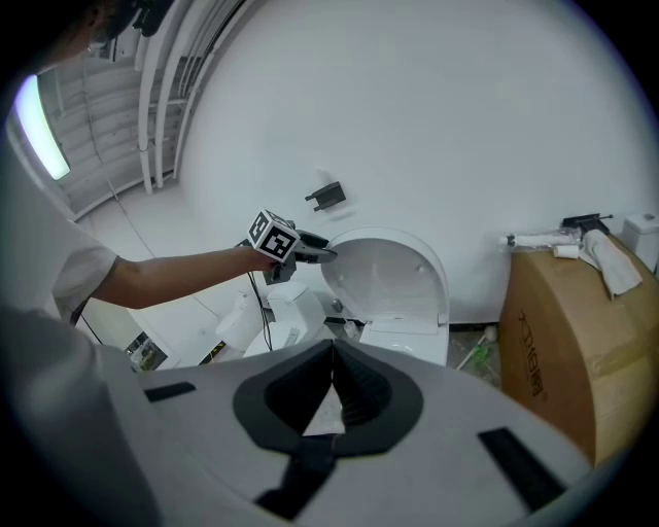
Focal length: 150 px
Answer this for the image: the spot at (x=458, y=373) closer to the camera than the spot at (x=314, y=356)?
yes
Compared with the spot at (x=218, y=328), is the spot at (x=353, y=371) closer to the camera?
yes
In terms of distance to the camera, which is greater: the spot at (x=242, y=321) or the spot at (x=324, y=138)?
the spot at (x=242, y=321)
Tell me the distance between the spot at (x=218, y=328) and the spot at (x=314, y=356). In centimetres, please. Roughly is fine.
about 209 centimetres
